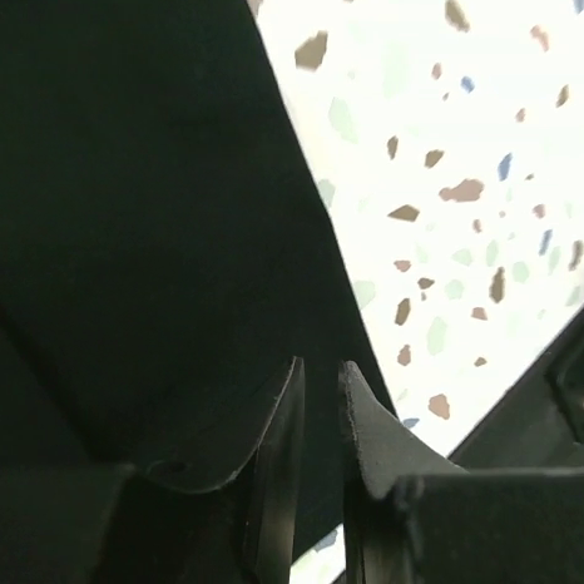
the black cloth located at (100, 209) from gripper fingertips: 3.5 in
